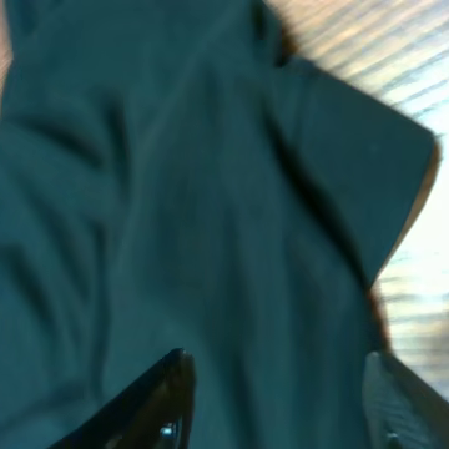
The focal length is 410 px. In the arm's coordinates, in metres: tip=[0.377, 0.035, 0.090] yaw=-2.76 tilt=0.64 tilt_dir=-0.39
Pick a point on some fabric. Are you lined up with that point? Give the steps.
Fabric: at (170, 212)
Going straight down, the gripper lands at: (382, 300)
Error right in the picture ≈ -0.113 m
Error up in the picture ≈ 0.040 m
Picture right, in the arm's axes = (cos(yaw), sin(yaw)) = (cos(-2.76), sin(-2.76)) = (-0.928, -0.372)
Picture up, in the arm's axes = (-sin(yaw), cos(yaw)) = (0.372, -0.928)
Move = error right × picture right + error up × picture up = -0.113 × (-0.928, -0.372) + 0.040 × (0.372, -0.928) = (0.120, 0.005) m
New position = tip + move = (0.377, 0.035) + (0.120, 0.005) = (0.497, 0.040) m
Length of the move = √(0.120² + 0.005²) = 0.120 m
Lined up (within 0.02 m)? 0.120 ≥ 0.02, so no
